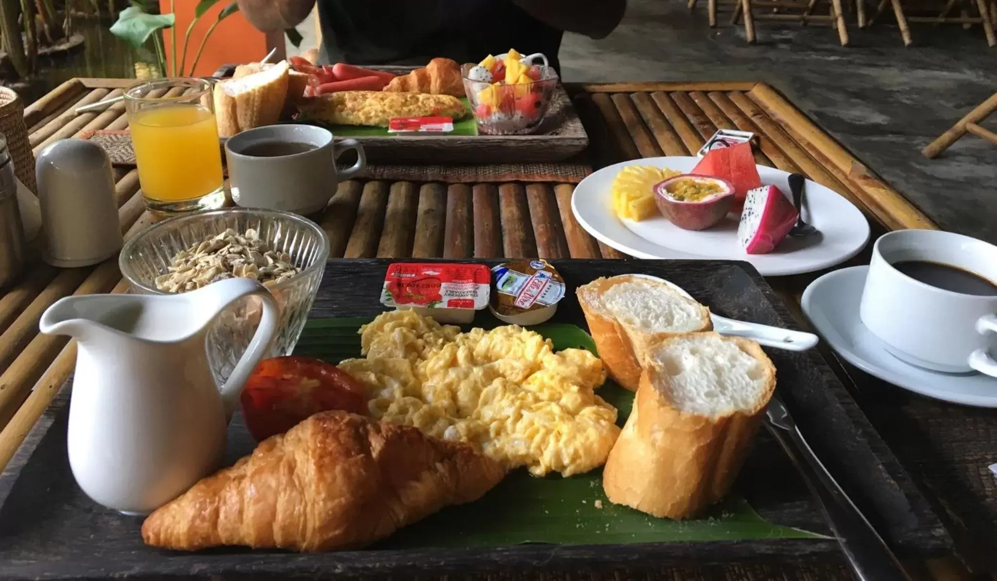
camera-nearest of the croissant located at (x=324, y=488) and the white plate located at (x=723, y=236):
The croissant.
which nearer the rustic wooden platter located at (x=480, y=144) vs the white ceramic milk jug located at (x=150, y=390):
The white ceramic milk jug.
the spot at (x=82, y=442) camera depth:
16 inches.
